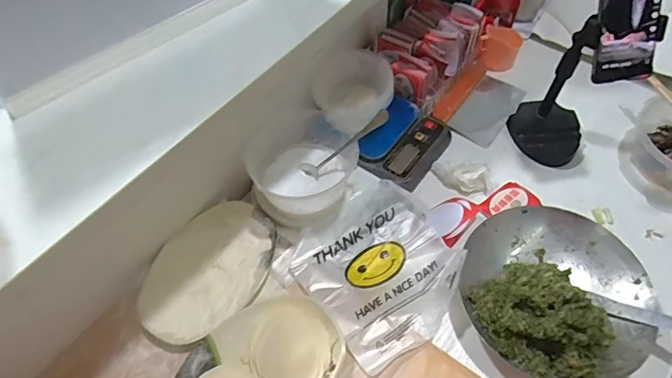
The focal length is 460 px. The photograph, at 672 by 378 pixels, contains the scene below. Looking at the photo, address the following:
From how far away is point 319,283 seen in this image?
0.58 metres

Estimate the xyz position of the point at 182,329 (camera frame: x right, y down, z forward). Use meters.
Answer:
(-0.184, 0.168, 0.552)

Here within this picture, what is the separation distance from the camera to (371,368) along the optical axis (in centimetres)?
52.6

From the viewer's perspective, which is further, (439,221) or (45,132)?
(439,221)

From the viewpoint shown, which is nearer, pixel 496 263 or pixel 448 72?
pixel 496 263

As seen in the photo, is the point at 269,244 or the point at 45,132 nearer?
the point at 45,132

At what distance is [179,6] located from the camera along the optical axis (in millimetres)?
479

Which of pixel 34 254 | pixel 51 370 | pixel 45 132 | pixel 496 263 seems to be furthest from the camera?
pixel 496 263

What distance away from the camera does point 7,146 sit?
0.40m

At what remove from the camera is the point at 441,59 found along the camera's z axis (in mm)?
731

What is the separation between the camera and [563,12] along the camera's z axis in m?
0.84

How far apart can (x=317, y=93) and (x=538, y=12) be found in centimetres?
52.2

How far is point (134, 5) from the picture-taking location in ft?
1.49

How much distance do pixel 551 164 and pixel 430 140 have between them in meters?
0.19

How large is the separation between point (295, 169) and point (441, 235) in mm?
225

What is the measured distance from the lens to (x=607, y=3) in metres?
0.51

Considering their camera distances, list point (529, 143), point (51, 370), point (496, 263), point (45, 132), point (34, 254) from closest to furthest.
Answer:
point (34, 254), point (45, 132), point (51, 370), point (496, 263), point (529, 143)

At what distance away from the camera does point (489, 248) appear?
60.4 cm

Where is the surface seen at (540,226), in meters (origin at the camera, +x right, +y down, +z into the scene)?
(0.274, 0.050, 0.615)

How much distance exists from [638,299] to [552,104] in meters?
0.32

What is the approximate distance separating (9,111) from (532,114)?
691 millimetres

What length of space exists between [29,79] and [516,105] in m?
0.69

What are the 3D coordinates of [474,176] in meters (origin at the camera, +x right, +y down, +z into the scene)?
(0.205, -0.019, 0.679)
